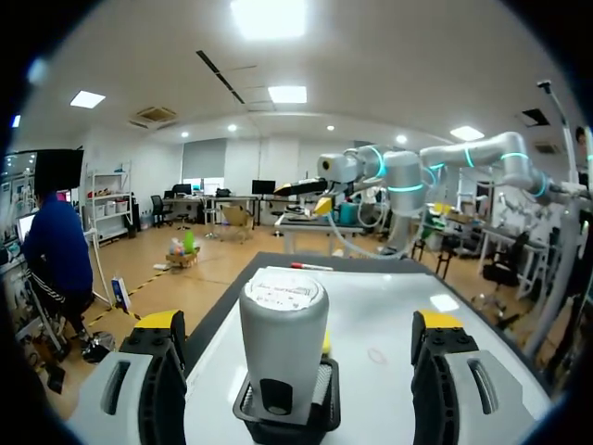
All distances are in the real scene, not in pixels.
- Please compute the straight-line distance between pixel (309, 116) and pixel (353, 231).
- around 3.03 metres
- Depth of pixel (353, 231) from the viewer?
- around 1.52 metres
- distance from camera to pixel (180, 125)?
- around 3.47 metres
- Estimate how far from the lens pixel (200, 108) is.
- around 2.86 metres
- Which of pixel (167, 134) and pixel (273, 328) is the camera farther from?
- pixel (167, 134)
- How far is pixel (273, 328) located from pixel (180, 125)?
- around 5.06 metres
